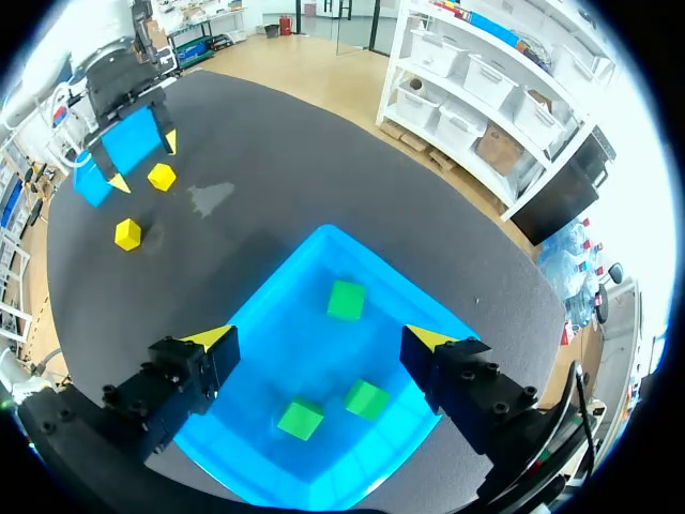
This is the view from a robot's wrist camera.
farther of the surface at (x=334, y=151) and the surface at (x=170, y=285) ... The surface at (x=334, y=151).
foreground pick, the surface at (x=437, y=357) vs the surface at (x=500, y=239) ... The surface at (x=437, y=357).
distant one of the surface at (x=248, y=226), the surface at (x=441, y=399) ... The surface at (x=248, y=226).
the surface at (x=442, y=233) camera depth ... 26 cm.
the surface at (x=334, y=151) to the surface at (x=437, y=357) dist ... 30 cm.
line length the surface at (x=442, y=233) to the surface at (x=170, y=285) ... 34 cm.
